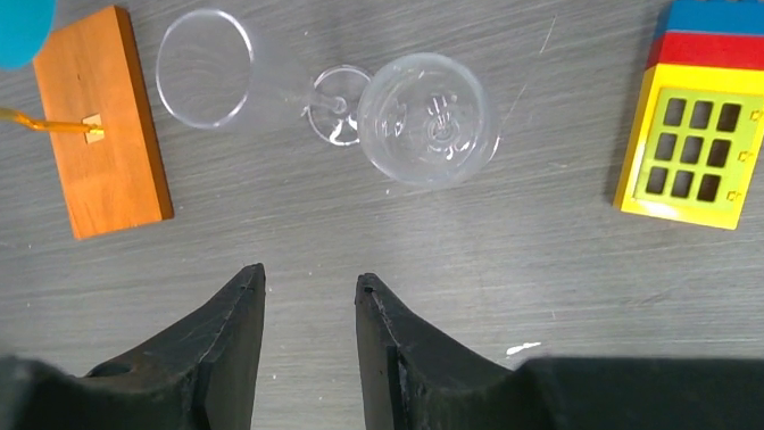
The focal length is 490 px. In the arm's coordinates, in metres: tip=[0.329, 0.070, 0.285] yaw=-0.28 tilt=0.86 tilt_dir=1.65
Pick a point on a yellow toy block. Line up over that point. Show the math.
Yellow toy block: pixel (705, 106)
Going straight down, the gripper lands at: (440, 213)
Error right in the picture ~ 0.165 m
Error up in the picture ~ 0.075 m
Picture right, in the arm's axes = (cos(yaw), sin(yaw)) = (cos(-0.28), sin(-0.28)) = (0.961, -0.276)
Picture up, in the arm's axes = (-sin(yaw), cos(yaw)) = (0.276, 0.961)
Move = error right * picture right + error up * picture up = 0.165 * (0.961, -0.276) + 0.075 * (0.276, 0.961) = (0.179, 0.027) m
New position = tip + move = (0.329, 0.070) + (0.179, 0.027) = (0.508, 0.097) m
Length of the move = sqrt(0.179**2 + 0.027**2) = 0.181 m
Already lined up (within 0.02 m)? 0.181 >= 0.02, so no
